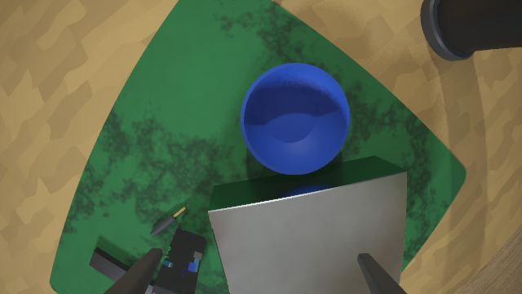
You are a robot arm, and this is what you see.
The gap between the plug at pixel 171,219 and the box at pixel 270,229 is 3 centimetres.
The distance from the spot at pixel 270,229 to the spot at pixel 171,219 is 11 centimetres.
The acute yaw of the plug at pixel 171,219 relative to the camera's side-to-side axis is 38 degrees.
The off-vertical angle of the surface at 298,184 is 0 degrees.
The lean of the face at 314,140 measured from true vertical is 47 degrees.
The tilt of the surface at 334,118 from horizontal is 61 degrees.
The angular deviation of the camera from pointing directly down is 12 degrees.
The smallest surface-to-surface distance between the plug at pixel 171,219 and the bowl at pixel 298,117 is 9 centimetres.
